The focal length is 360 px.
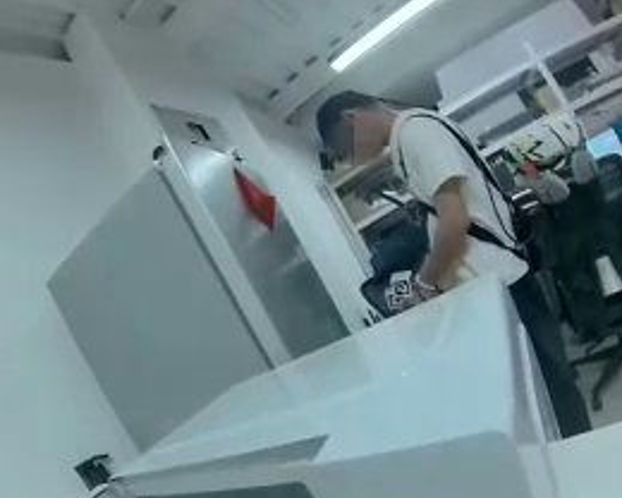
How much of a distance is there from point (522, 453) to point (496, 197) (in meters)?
1.133

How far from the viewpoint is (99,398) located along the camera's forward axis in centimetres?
86.5

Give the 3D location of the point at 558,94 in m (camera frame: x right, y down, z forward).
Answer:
(1.810, -1.242, 2.533)

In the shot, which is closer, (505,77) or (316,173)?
(505,77)

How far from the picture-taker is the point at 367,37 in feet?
8.528

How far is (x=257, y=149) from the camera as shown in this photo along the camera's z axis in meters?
2.206

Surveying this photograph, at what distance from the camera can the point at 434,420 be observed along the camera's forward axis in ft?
0.486

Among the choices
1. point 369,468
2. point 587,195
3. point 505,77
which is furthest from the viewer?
point 505,77

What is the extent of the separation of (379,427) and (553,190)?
1.486 m

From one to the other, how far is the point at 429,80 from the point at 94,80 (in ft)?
10.702

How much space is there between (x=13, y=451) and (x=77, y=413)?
20.6cm

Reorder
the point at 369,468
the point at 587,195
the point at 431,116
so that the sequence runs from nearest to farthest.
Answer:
the point at 369,468 → the point at 431,116 → the point at 587,195

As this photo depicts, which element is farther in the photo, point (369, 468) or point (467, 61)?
point (467, 61)

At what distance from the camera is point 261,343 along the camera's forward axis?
2.222 ft

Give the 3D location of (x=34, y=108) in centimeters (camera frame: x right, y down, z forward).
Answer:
(-108.8, -65.3, 129.2)

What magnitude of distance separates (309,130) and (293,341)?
3493 mm

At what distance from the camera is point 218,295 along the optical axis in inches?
27.58

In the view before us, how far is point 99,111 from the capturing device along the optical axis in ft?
5.160

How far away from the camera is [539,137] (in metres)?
1.351

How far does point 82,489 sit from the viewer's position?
0.677 m

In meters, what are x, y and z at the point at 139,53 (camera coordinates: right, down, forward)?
(-0.822, -1.041, 1.749)

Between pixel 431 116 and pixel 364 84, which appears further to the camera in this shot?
pixel 364 84

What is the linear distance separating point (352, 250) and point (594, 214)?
2113 millimetres
